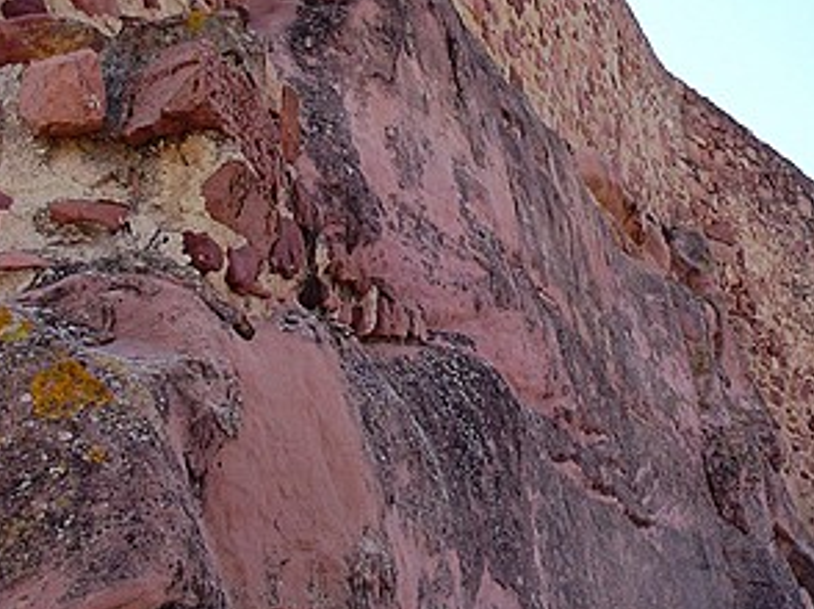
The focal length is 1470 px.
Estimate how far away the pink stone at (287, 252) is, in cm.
211.7
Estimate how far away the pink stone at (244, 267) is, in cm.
194.7
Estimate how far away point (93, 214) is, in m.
1.844
